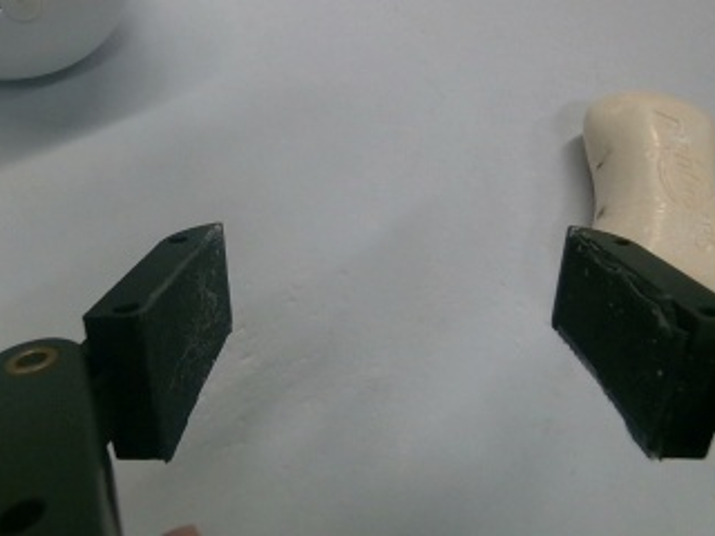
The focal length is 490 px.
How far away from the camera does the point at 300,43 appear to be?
20.0 centimetres

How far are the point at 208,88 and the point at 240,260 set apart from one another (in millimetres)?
73

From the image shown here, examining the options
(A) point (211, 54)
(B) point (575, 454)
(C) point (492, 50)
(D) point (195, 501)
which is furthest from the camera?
(C) point (492, 50)

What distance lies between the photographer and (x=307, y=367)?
0.481 ft

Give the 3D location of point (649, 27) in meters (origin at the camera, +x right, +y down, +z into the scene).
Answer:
(0.147, -0.121, 0.242)

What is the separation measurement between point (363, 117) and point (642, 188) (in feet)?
0.337

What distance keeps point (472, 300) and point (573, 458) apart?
58mm

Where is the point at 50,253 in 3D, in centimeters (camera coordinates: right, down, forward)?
(-9.4, -0.4, 14.9)

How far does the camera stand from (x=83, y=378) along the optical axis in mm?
67

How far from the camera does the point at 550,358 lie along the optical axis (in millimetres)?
160

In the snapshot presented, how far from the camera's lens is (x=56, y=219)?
153 millimetres

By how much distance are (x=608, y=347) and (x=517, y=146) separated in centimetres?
12.6

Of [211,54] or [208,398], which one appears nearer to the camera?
[208,398]

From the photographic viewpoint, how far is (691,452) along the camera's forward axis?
0.252 ft

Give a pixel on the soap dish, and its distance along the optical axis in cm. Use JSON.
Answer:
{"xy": [1, 39], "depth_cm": 13.7}

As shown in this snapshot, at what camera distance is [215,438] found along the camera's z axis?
0.135 metres

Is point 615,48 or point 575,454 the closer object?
point 575,454

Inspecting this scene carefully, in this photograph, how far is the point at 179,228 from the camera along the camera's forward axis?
0.159 meters
